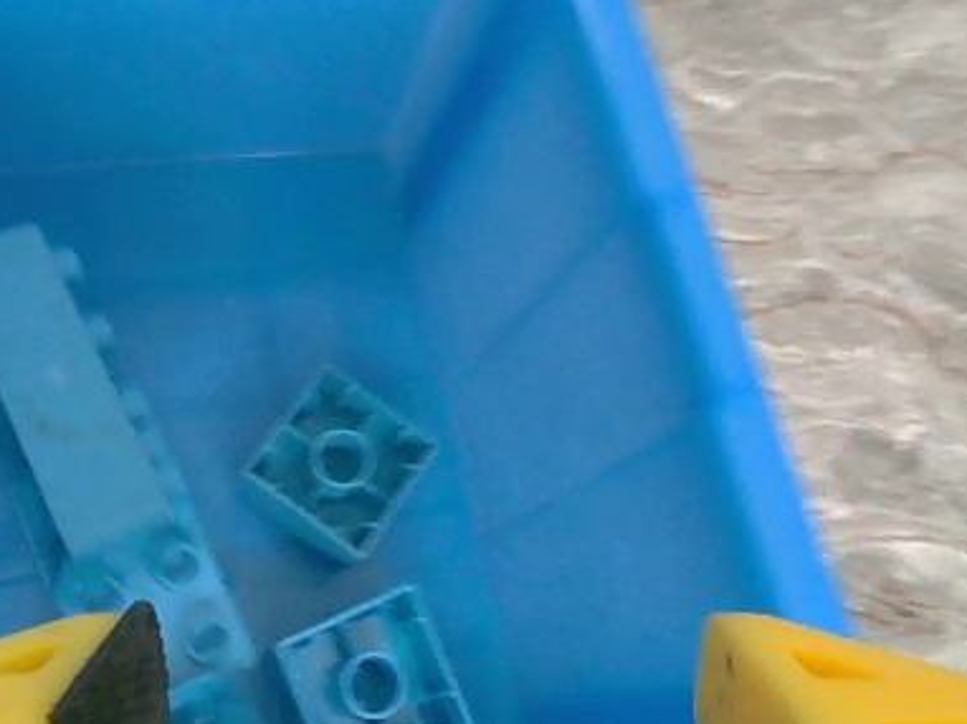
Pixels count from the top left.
1. Please give the horizontal and the vertical move that line up the jaws with the light blue lego located at (373, 684). Roughly is fine. Don't use digits.
Left one centimetre, then down nine centimetres.
2. Is the blue bin located at (292, 51) left or right of the gripper, and by how much? Roughly is fine. Don't use digits.
Left three centimetres.
3. How far in front of the end effector tip, along its axis, is the light blue lego located at (373, 684)? Roughly is fine. Don't use digits.
Eight centimetres.
4. In the gripper's own coordinates, how far up or down is the blue bin located at (292, 51) from its approach axis? Roughly is fine. Don't use digits.
Up two centimetres.
